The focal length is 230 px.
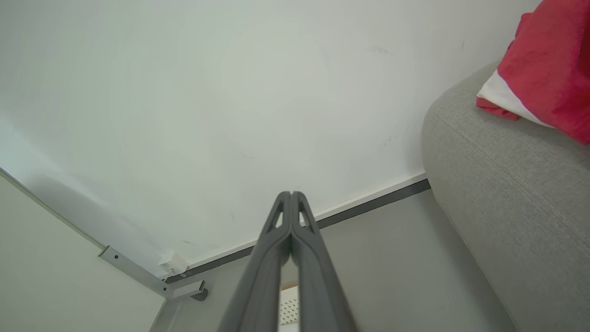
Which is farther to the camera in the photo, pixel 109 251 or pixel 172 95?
pixel 109 251

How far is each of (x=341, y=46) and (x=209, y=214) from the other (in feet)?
2.210

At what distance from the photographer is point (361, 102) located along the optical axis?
55.3 centimetres

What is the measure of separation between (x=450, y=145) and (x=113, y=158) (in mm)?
900

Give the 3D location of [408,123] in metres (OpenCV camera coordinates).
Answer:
(0.296, -0.156, 0.575)

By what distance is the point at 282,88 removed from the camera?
1.796 feet

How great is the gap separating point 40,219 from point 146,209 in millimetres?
289

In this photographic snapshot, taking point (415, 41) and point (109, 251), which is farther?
point (109, 251)

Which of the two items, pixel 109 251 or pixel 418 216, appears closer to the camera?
pixel 418 216

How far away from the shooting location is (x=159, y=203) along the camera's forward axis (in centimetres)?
80.9

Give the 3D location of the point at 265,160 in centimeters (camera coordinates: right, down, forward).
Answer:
(-8.5, -7.0, 67.1)

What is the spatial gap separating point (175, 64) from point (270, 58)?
0.234 meters

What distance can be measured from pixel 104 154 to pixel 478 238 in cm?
96.2

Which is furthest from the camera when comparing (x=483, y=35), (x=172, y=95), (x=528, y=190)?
(x=172, y=95)

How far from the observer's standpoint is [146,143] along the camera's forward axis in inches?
26.32

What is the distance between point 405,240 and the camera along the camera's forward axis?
0.606m

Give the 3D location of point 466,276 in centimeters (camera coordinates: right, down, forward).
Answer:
(36.9, 19.7, 46.5)

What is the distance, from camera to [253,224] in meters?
0.837

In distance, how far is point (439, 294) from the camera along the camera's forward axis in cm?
46.8

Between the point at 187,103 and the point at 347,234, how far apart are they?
0.609 metres

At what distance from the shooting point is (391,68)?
1.650ft

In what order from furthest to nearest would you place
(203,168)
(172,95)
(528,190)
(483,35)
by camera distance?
(203,168)
(172,95)
(483,35)
(528,190)

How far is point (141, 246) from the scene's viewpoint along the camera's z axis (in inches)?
38.31
